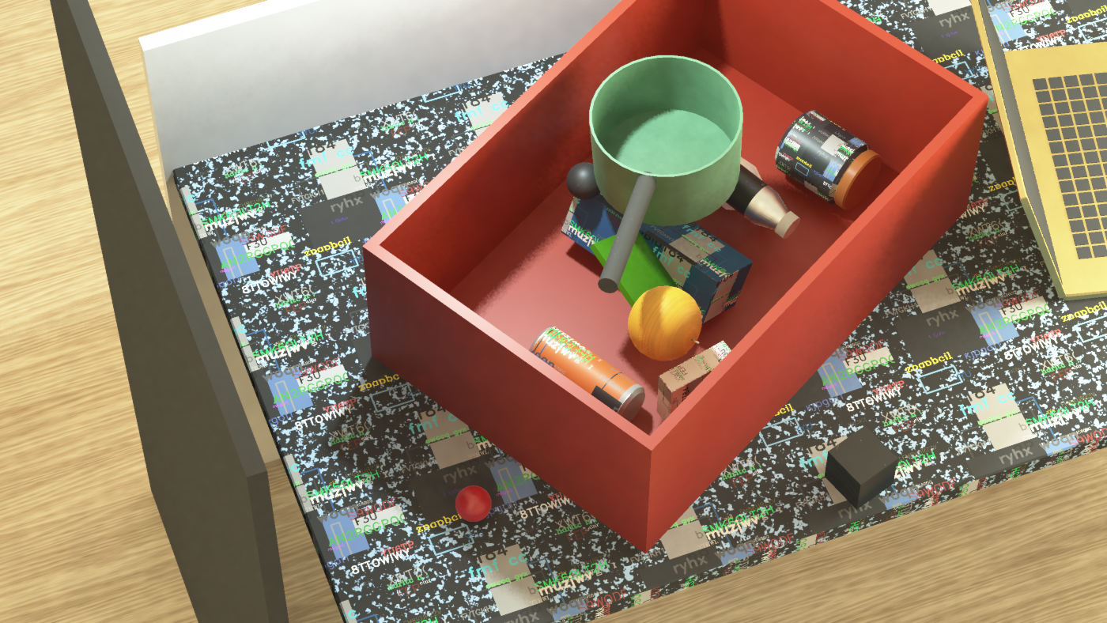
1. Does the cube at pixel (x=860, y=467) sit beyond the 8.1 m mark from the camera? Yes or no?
No
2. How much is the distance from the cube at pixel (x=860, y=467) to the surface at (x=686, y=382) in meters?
0.21 m
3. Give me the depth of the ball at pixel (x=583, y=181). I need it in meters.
3.55 m
